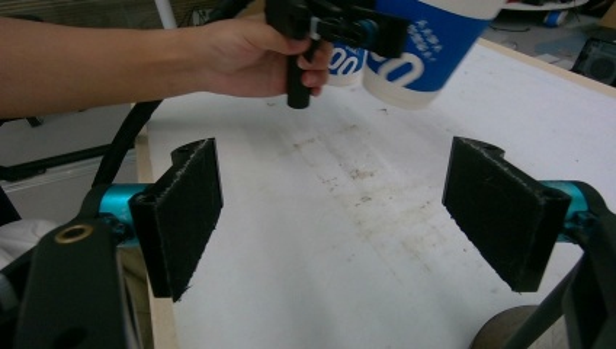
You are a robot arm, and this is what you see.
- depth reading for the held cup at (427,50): 0.196 meters
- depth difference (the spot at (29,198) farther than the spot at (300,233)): 0.992 meters
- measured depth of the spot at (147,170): 0.310 meters
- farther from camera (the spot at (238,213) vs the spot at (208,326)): the spot at (238,213)
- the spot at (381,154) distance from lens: 0.310 meters
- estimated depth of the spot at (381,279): 0.212 meters
